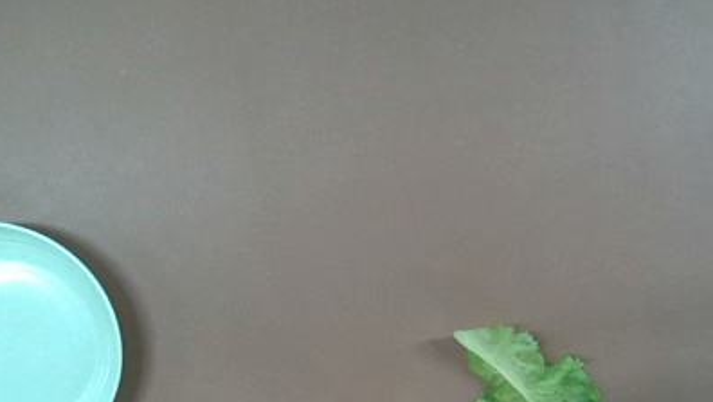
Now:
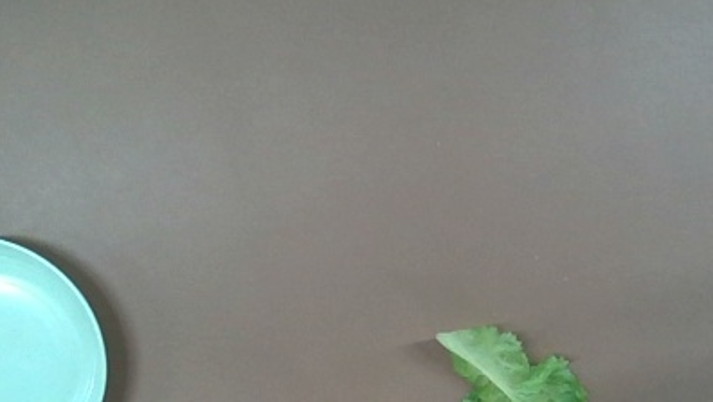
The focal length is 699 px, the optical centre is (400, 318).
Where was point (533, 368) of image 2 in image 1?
[549, 368]
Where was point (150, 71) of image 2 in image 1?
[173, 61]
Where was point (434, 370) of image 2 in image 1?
[450, 368]
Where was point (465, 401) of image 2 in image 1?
[479, 399]
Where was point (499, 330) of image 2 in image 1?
[516, 330]
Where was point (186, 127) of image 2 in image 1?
[208, 118]
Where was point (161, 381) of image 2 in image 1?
[175, 372]
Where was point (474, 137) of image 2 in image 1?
[496, 137]
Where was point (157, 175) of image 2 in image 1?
[178, 166]
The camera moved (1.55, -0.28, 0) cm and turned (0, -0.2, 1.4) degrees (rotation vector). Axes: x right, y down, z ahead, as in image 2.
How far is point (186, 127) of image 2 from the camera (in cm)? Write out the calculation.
In image 1: (208, 118)
Lens distortion: small
Corrected for the turn = (208, 118) rotated by (0, 0.2, -1.4) degrees = (206, 123)
Parallax in x = 206 - 186 = 20 px
Pixels from centre = 206 - 400 = -194 px
Depth = (focal length * move right - pixels from centre * move ahead) / parallax = (699 * 1.55 - (-194) * 0) / 20 = (1083.45 - 0) / 20 = 1083.45 / 20 = 54.2 cm
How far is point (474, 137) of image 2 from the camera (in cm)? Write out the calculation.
In image 1: (496, 137)
Lens distortion: small
Corrected for the turn = (496, 137) rotated by (0, 0.2, -1.4) degrees = (494, 135)
Parallax in x = 494 - 474 = 20 px
Pixels from centre = 494 - 400 = 94 px
Depth = (focal length * move right - pixels from centre * move ahead) / parallax = (699 * 1.55 - 94 * 0) / 20 = (1083.45 - 0) / 20 = 1083.45 / 20 = 54.2 cm
